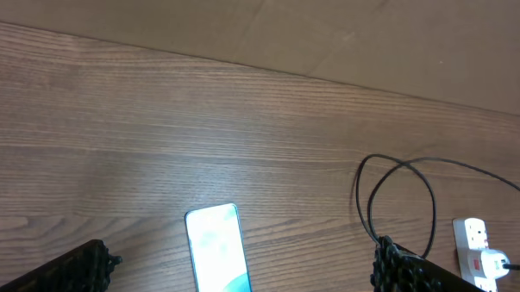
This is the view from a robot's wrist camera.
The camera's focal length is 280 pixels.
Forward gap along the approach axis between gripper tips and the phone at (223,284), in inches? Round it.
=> About 8 in, forward only.
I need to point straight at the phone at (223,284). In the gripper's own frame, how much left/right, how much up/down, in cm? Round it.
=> Go 3 cm to the left and 26 cm down.
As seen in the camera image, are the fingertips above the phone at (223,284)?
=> Yes.
